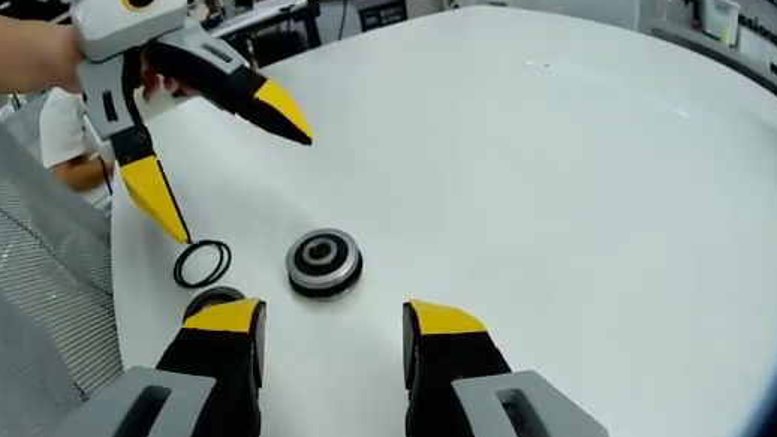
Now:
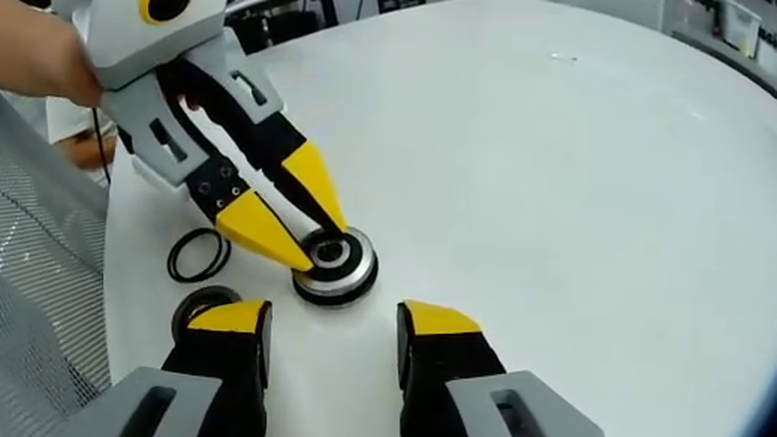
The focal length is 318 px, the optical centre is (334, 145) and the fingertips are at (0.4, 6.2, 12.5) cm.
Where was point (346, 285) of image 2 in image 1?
[334, 278]
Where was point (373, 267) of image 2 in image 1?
[358, 262]
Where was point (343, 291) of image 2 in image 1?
[332, 283]
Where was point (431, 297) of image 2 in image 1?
[434, 297]
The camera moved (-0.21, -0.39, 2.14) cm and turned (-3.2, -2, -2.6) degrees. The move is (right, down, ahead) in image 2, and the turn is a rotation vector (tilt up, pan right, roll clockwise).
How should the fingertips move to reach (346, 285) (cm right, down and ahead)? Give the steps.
Same point in image 1: (334, 278)
Lens distortion: small
Without the rotation = (334, 278) rotated by (3.2, 2, 2.6) degrees = (339, 258)
Disparity in y = 258 - 285 = -27 px
Pixels from centre = 258 - 145 = 113 px
Depth = (focal length * move down - pixels from centre * move ahead) / disparity = (318 * (-0.39) - 113 * 2.14) / (-27) = (-124.02 - 241.82) / (-27) = -365.84 / (-27) = 13.5 cm
Right of the camera: about 0.5 cm
Down from the camera: about 6.4 cm
From the fingertips = (right, down, depth) - fingertips = (0.5, 6.4, 13.5) - (0.4, 6.2, 12.5) = (0.1, 0.2, 1.0) cm
Would closing now pinch that exact spot? maybe
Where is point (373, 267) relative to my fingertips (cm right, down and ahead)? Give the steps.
Same point in image 1: (358, 262)
Lens distortion: small
Without the rotation = (358, 262) rotated by (3.2, 2, 2.6) degrees = (364, 244)
Disparity in y = 244 - 267 = -23 px
Pixels from centre = 244 - 145 = 99 px
Depth = (focal length * move down - pixels from centre * move ahead) / disparity = (318 * (-0.39) - 99 * 2.14) / (-23) = (-124.02 - 211.86) / (-23) = -335.88 / (-23) = 14.6 cm
Right of the camera: about 1.9 cm
Down from the camera: about 5.9 cm
From the fingertips = (right, down, depth) - fingertips = (1.9, 5.9, 14.6) - (0.4, 6.2, 12.5) = (1.5, -0.3, 2.1) cm
Would closing now pinch that exact spot? no
